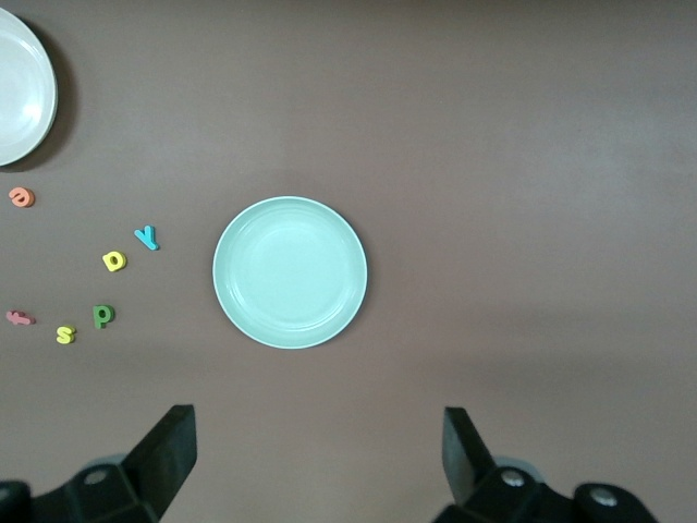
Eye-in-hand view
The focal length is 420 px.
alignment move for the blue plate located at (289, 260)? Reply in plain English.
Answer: Needs 7 cm left and 2 cm up to point at the blue plate located at (289, 260).
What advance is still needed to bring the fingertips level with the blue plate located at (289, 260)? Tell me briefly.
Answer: Roughly 40 cm ahead of the tips.
